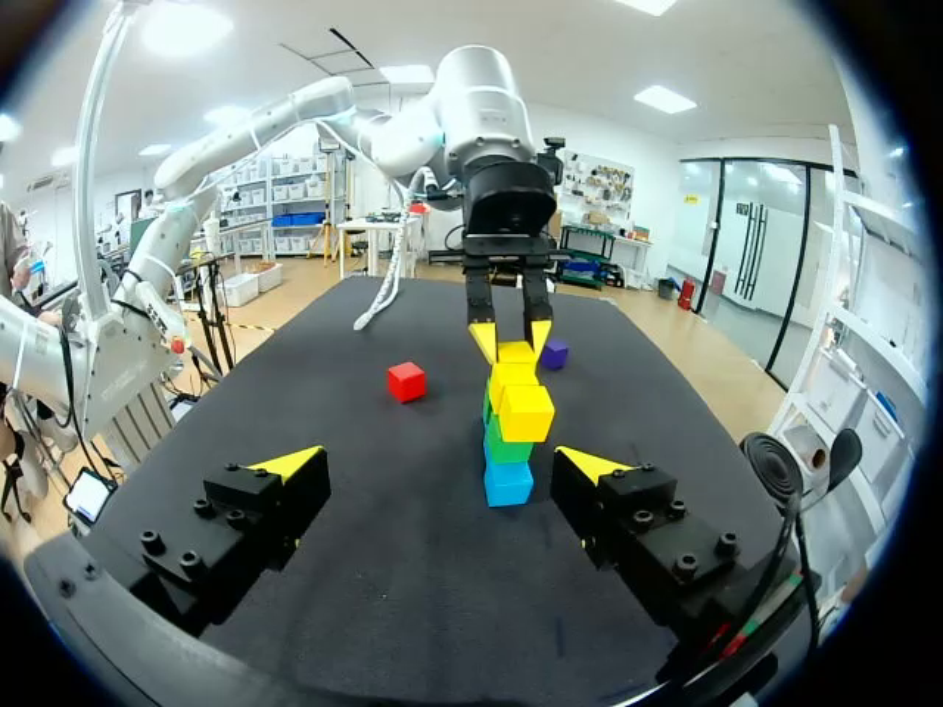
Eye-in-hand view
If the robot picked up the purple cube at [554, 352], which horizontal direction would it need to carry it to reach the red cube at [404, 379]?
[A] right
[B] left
B
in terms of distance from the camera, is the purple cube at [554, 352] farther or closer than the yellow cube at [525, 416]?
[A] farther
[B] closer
A
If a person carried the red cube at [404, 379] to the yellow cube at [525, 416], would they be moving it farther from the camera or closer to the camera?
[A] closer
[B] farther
A
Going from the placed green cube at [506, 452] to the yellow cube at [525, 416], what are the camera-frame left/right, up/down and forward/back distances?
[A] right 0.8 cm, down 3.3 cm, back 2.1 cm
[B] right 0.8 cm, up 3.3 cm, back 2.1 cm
B
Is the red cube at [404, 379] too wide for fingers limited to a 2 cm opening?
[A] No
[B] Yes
B
